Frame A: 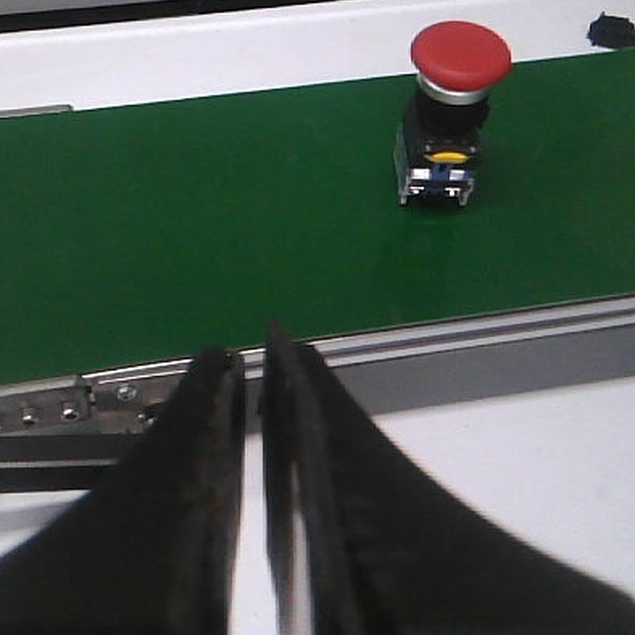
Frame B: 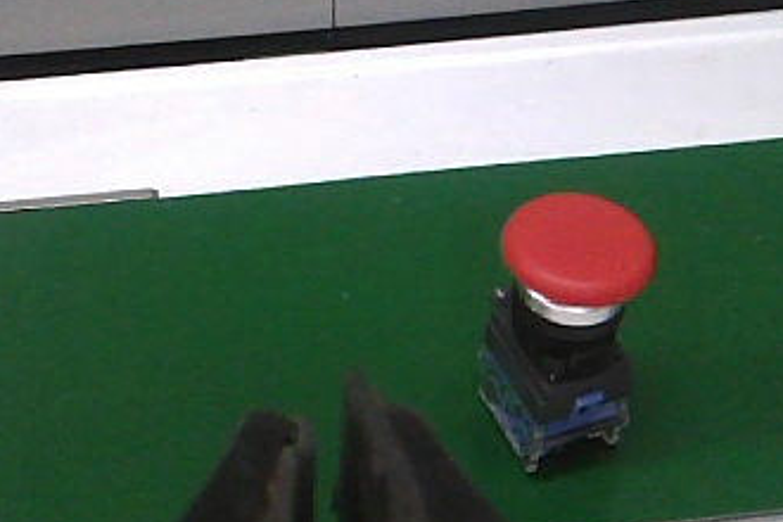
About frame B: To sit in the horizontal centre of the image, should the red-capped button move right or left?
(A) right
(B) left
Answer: (B)
